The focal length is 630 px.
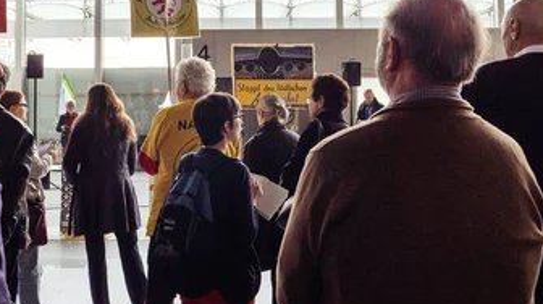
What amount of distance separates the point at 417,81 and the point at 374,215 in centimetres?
27

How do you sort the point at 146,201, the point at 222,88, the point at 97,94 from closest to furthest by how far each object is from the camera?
the point at 97,94 → the point at 222,88 → the point at 146,201

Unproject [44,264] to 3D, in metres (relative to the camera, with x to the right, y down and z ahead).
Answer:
(-2.28, 1.13, 6.22)

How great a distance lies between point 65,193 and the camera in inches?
285

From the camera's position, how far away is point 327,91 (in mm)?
3412

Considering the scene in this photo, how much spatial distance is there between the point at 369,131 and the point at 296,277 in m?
0.30

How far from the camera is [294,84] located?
7037 millimetres

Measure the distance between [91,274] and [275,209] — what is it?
1.94 meters

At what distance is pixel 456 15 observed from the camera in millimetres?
1200

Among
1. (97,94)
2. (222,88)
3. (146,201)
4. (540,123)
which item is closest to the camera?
(540,123)

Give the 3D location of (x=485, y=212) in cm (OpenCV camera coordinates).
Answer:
(37, 10, 112)

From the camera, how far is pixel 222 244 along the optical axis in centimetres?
236

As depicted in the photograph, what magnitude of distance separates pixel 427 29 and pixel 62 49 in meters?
12.5

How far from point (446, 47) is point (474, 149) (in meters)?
0.19

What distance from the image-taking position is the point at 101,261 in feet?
13.6

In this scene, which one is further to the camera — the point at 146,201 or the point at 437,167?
the point at 146,201

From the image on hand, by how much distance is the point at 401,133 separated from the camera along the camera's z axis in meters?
1.13

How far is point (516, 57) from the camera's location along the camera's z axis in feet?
7.79

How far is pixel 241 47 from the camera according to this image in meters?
6.95

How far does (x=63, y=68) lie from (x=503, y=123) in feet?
38.1

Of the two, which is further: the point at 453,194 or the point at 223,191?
the point at 223,191

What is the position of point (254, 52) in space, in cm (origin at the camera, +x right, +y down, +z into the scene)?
(-19, -109, 700)

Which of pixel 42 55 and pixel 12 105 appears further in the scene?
pixel 42 55
